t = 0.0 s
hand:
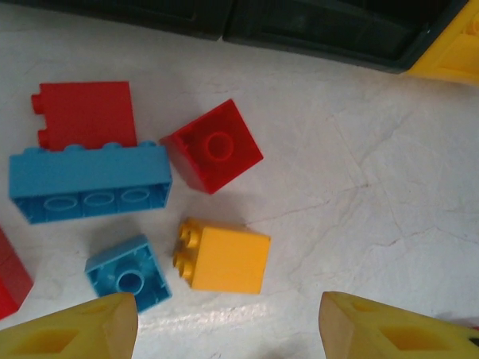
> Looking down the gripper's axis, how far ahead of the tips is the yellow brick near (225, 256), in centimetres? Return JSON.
{"value_cm": 5.9}
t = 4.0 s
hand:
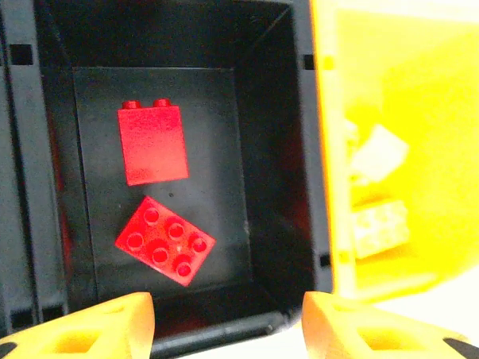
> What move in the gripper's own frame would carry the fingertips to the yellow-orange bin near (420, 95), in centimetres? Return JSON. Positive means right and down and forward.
{"right_cm": 13.5, "down_cm": -3.8, "forward_cm": 15.3}
